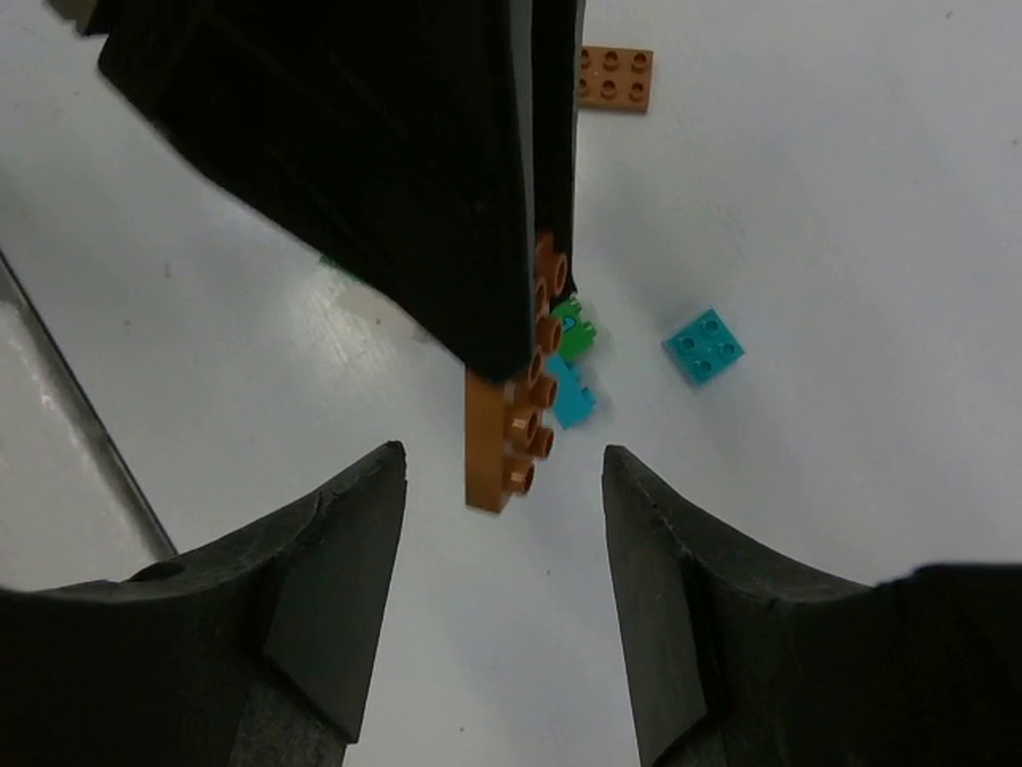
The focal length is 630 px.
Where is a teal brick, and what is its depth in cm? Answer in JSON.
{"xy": [703, 345], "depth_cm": 34.7}
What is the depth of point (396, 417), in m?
0.37
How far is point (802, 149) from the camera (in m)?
0.36
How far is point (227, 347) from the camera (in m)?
0.38
